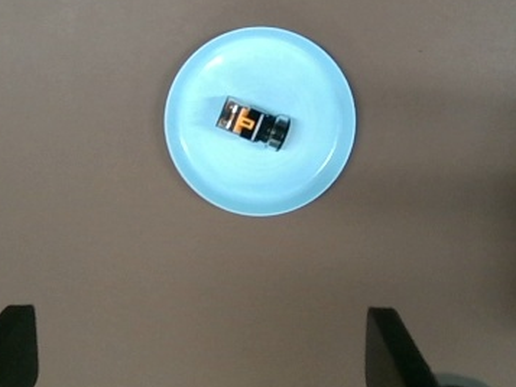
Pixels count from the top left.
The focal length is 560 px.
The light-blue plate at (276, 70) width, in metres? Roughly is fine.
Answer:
Close to 0.19 m.
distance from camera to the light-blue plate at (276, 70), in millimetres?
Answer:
549 mm or so.
